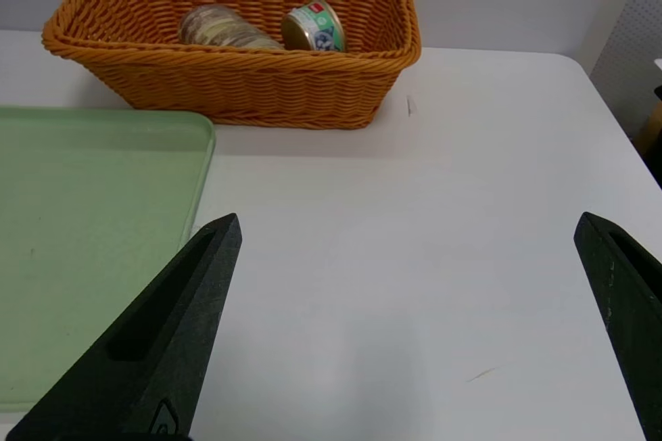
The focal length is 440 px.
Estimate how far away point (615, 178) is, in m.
0.404
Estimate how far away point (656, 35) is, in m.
1.359
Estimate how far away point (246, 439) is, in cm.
24.0
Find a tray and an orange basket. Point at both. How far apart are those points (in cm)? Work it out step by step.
Tray: pixel (69, 184), depth ≈ 34.9 cm
Orange basket: pixel (252, 86), depth ≈ 36.6 cm
Offset across the image ≈ 16.5 cm
Depth offset = 36.6 − 34.9 = 1.7 cm
Straight-line distance = √(offset across the image² + depth offset²) = √(16.5² + 1.7²) = 16.6 cm
